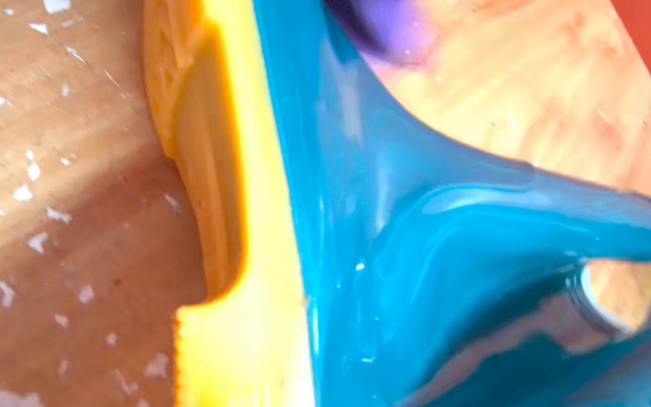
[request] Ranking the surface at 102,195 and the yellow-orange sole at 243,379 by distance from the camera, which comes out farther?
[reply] The surface at 102,195, it's more distant.
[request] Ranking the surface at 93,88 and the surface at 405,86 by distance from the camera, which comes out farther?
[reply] The surface at 405,86, it's more distant.
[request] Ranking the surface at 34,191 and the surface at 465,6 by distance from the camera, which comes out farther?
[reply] The surface at 465,6, it's more distant.
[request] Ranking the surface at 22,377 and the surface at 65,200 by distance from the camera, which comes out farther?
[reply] The surface at 65,200, it's more distant.
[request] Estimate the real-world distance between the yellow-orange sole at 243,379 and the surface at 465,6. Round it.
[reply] 33 cm
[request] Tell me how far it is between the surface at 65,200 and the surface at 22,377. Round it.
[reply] 6 cm or so.
